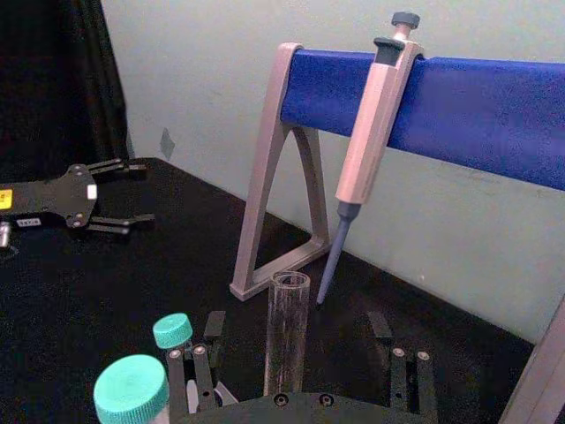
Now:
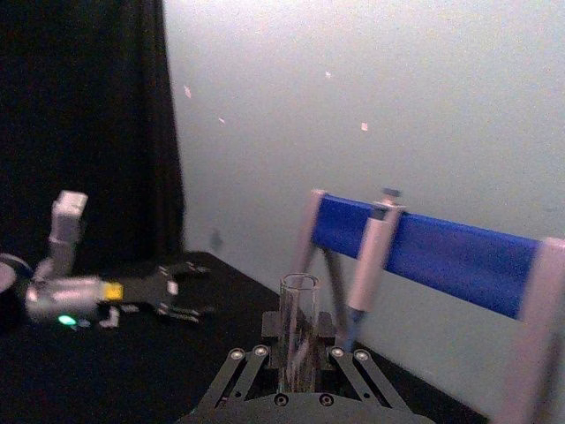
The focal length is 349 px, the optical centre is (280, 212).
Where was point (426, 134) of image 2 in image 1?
out of view
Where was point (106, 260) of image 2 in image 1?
[35, 172]
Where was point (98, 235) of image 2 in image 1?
[18, 141]
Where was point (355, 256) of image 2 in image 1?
[344, 131]
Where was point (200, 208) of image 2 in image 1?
[144, 104]
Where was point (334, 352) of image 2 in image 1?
on the gripper
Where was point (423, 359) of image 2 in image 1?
[417, 264]
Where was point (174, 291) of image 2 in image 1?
[93, 197]
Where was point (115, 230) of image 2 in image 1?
[39, 135]
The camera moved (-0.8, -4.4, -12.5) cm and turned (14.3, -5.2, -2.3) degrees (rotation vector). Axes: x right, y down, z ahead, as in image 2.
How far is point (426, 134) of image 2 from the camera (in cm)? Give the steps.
In image 1: out of view, so can't triangulate
Depth ≈ 45.7 cm
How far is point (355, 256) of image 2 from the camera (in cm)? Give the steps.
In image 1: (344, 131)
Lens distortion: small
With the camera's turn undone = (344, 131) rotated by (-14.3, 5.2, 2.3) degrees = (377, 222)
Shift in y = 222 − 256 = -34 px
Pixels from centre = 222 − 212 = 10 px
Depth = (focal length × move down − pixels from centre × move ahead) / shift = (349 × (-4.4) − 10 × (-12.5)) / (-34) = (-1535.6 − (-125)) / (-34) = -1410.6 / (-34) = 41.5 cm
